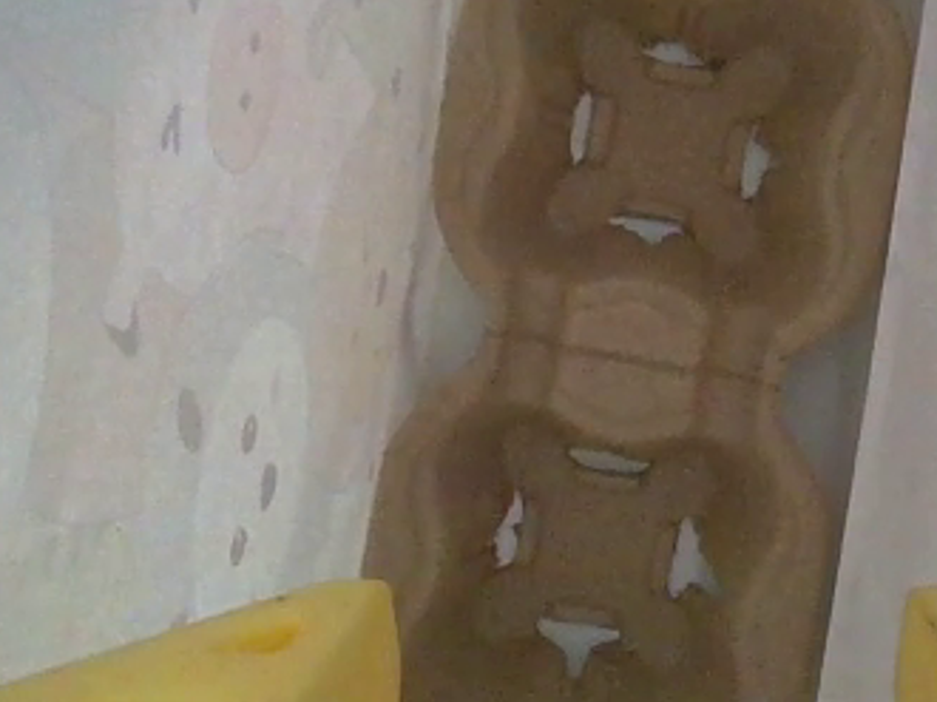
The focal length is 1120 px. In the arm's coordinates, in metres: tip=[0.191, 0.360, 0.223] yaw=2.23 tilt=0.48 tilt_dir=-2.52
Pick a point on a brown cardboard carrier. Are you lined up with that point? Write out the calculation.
Brown cardboard carrier: at (634, 407)
Spot straight below the gripper: (631, 392)
Gap right in the picture ≈ 0.000 m
Gap up in the picture ≈ -0.003 m
Picture right, in the arm's axes = (cos(yaw), sin(yaw)) = (cos(2.23), sin(2.23)) = (-0.612, 0.790)
Picture up, in the arm's axes = (-sin(yaw), cos(yaw)) = (-0.790, -0.612)
Move = gap right × picture right + gap up × picture up = 0.000 × (-0.612, 0.790) + (-0.003) × (-0.790, -0.612) = (0.002, 0.002) m
Target = tip + move = (0.191, 0.360) + (0.002, 0.002) = (0.193, 0.362) m
Distance to move = √(0.002² + 0.002²) = 0.003 m
Lined up (within 0.02 m)? 0.003 < 0.02, so yes
